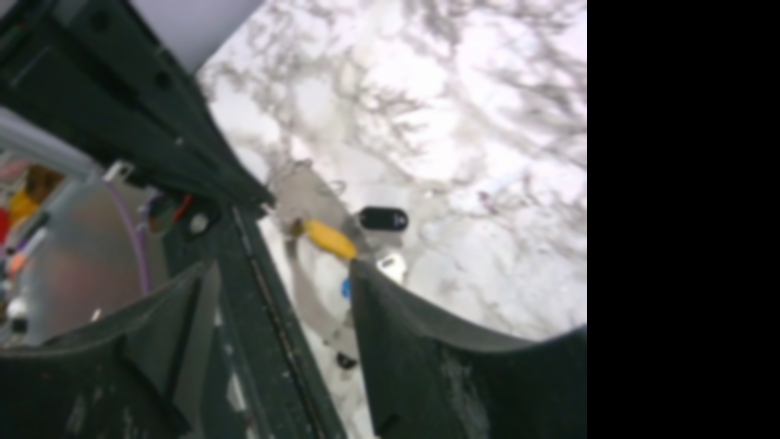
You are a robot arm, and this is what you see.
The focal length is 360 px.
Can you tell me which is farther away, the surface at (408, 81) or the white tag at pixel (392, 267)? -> surface at (408, 81)
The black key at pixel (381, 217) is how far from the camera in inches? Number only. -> 13.8
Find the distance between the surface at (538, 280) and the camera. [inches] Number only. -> 10.4
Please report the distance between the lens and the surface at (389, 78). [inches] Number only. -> 16.0
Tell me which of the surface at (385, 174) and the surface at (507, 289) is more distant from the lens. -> surface at (385, 174)
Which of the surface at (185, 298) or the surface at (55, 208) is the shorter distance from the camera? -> surface at (185, 298)
